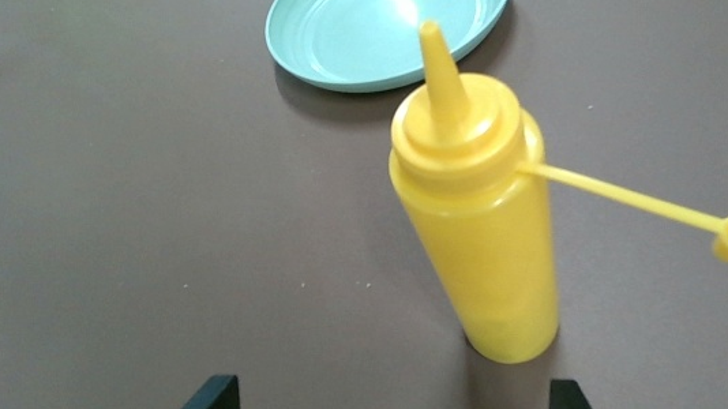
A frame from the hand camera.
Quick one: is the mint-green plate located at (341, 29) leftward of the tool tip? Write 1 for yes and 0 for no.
1
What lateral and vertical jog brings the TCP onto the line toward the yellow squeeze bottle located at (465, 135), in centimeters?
1.9 centimetres to the right / 7.9 centimetres up.
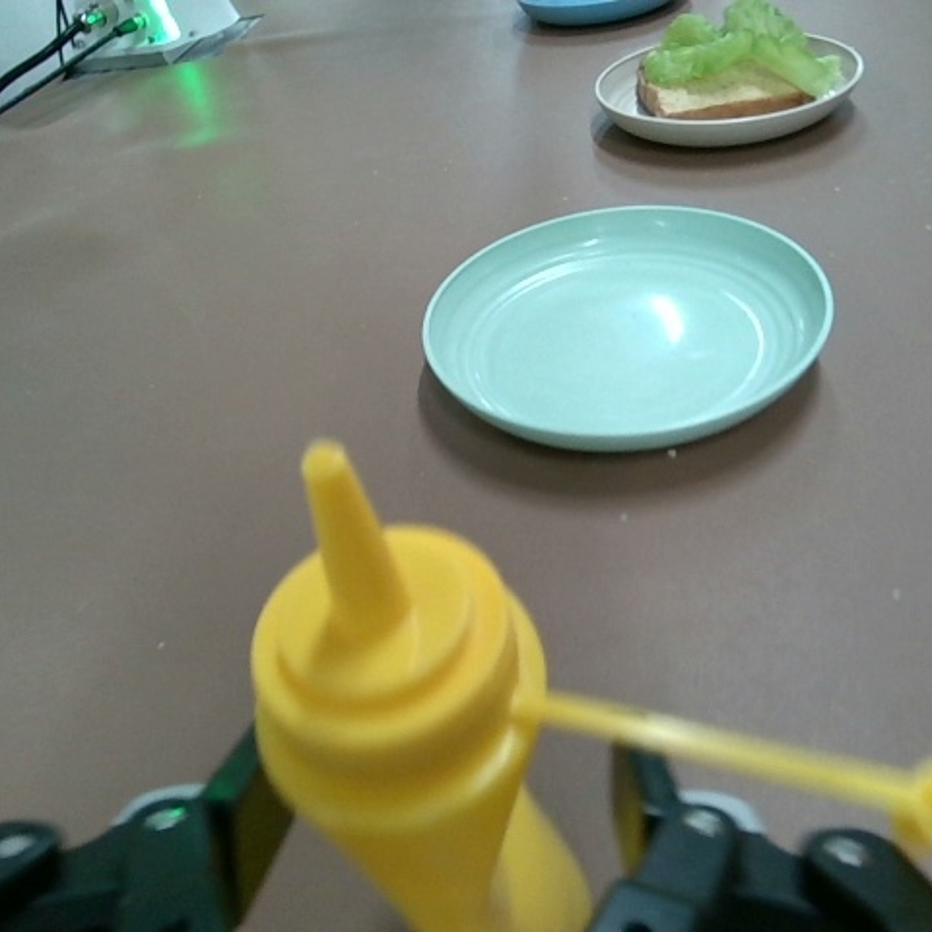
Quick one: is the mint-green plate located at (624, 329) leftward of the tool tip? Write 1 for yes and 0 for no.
0
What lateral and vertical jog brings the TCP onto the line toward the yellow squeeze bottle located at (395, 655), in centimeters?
0.4 centimetres to the left / 4.3 centimetres up.
